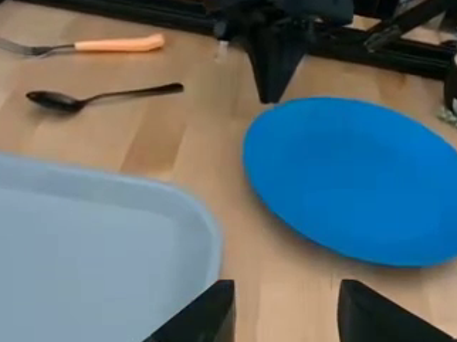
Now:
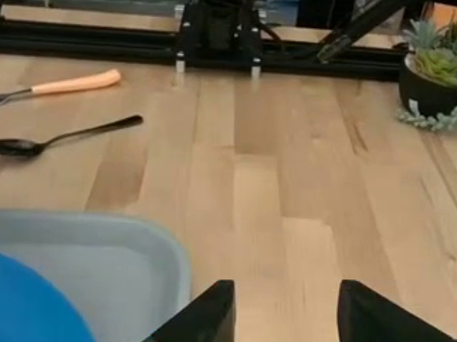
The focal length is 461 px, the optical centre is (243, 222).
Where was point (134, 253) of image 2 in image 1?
[166, 219]
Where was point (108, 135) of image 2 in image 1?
[148, 100]
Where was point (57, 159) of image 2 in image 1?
[96, 118]
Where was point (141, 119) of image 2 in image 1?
[181, 88]
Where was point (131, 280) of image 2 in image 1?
[161, 246]
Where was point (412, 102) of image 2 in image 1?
[456, 102]
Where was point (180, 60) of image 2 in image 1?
[226, 32]
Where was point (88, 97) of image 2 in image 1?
[131, 59]
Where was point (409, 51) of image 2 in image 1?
out of view
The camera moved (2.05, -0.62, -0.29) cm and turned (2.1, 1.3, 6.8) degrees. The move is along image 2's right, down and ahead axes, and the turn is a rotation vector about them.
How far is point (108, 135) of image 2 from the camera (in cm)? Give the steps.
Same point in image 1: (148, 100)
Lens distortion: small
Without the rotation = (148, 100) rotated by (-2.1, -1.3, -6.8) degrees = (125, 130)
Parallax in x = 125 - 108 = 17 px
Pixels from centre = 125 - 243 = -118 px
Depth = (focal length * move right - pixels from centre * move ahead) / parallax = (461 * 2.05 - (-118) * (-0.29)) / 17 = (945.05 - 34.22) / 17 = 910.83 / 17 = 53.6 cm
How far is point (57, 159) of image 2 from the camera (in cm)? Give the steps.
Same point in image 1: (96, 118)
Lens distortion: small
Without the rotation = (96, 118) rotated by (-2.1, -1.3, -6.8) degrees = (75, 154)
Parallax in x = 75 - 57 = 18 px
Pixels from centre = 75 - 243 = -168 px
Depth = (focal length * move right - pixels from centre * move ahead) / parallax = (461 * 2.05 - (-168) * (-0.29)) / 18 = (945.05 - 48.72) / 18 = 896.33 / 18 = 49.8 cm
